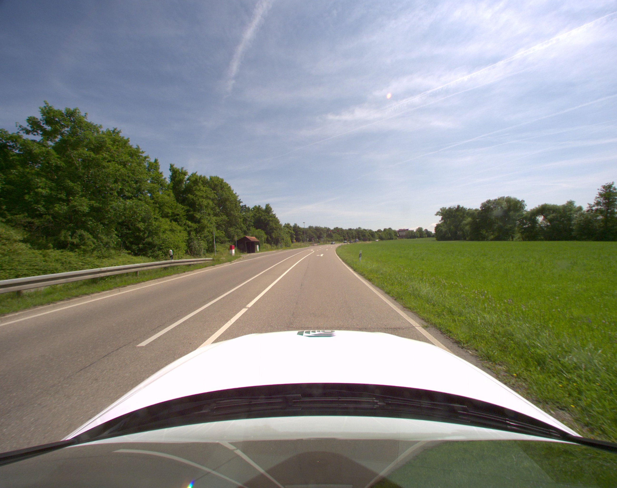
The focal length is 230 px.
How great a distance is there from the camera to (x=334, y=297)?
21.0 feet

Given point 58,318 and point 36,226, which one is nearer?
point 58,318

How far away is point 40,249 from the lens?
10.7 m

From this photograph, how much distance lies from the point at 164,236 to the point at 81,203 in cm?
910

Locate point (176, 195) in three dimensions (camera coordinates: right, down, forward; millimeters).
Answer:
(-16680, -5674, 28130)

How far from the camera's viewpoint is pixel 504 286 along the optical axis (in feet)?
20.5

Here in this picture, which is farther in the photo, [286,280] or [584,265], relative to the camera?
[584,265]

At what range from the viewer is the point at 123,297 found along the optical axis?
7.00 meters

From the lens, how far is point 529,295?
5455mm

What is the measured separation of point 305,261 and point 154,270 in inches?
431

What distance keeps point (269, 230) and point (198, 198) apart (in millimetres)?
35940

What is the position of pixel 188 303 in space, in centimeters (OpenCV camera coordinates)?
(-322, 156, 599)

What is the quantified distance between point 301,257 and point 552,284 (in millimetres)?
20542

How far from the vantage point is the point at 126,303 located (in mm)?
6151

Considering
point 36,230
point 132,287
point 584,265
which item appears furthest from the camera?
point 36,230

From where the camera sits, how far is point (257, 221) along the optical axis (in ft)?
206

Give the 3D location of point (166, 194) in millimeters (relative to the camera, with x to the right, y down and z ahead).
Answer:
(-15594, -5094, 24578)

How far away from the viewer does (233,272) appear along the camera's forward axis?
40.9 ft

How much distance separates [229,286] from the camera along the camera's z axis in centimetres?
839

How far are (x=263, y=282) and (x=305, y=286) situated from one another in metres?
1.88

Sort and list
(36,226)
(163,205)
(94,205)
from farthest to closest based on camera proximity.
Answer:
(163,205) → (36,226) → (94,205)

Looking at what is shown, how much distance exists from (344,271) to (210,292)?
686cm

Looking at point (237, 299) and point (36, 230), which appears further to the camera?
point (36, 230)
